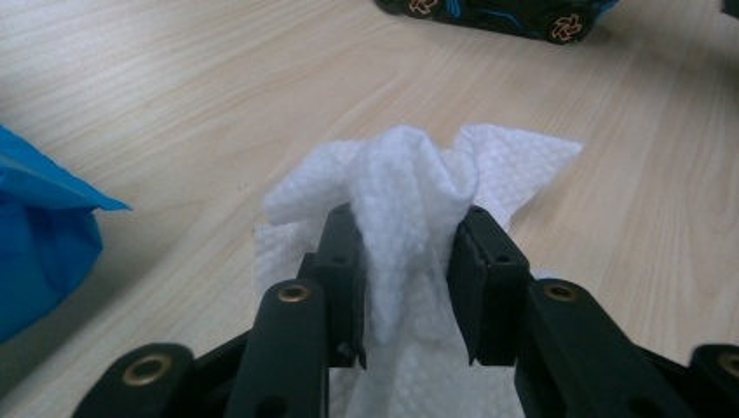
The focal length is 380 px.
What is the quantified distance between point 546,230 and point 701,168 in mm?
110

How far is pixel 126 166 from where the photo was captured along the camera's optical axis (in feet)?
0.44

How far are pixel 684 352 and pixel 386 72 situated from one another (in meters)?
0.17

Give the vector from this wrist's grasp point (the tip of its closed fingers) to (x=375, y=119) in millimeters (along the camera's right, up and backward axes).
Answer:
(-7, 48, -55)

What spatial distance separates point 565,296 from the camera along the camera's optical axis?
0.208 feet

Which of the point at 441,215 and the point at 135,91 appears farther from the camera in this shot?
the point at 135,91

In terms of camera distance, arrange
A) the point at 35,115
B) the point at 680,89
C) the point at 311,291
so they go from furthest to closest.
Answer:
the point at 680,89 → the point at 35,115 → the point at 311,291

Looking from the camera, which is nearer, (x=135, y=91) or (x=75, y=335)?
(x=75, y=335)

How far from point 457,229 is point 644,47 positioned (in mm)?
257

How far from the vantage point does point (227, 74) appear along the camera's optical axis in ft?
0.55

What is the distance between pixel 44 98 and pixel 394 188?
0.478ft

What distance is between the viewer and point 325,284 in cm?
7.1

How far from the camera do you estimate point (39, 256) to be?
3.62 inches

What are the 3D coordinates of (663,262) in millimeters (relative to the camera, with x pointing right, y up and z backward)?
(119, -21, -152)

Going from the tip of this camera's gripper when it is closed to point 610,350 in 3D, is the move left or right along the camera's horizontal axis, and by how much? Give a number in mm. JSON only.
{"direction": "right", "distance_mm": 23}

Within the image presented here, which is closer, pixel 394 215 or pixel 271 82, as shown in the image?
pixel 394 215

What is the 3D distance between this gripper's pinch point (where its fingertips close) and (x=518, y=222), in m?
0.06

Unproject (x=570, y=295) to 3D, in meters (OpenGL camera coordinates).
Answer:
(0.034, -0.014, -0.063)

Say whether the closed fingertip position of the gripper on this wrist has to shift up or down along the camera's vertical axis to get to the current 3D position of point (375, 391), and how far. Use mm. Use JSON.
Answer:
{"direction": "down", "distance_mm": 34}

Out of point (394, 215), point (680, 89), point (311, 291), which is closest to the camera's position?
point (311, 291)

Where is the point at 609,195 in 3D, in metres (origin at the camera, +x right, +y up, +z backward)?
(0.107, 0.006, -0.168)

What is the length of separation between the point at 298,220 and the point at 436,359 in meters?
0.05

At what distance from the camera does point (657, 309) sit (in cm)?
13.9

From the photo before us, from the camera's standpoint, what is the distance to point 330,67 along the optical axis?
0.18 metres

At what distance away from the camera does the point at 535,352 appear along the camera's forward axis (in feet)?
0.20

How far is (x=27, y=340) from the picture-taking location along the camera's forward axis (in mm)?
100

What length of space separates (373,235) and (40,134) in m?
0.13
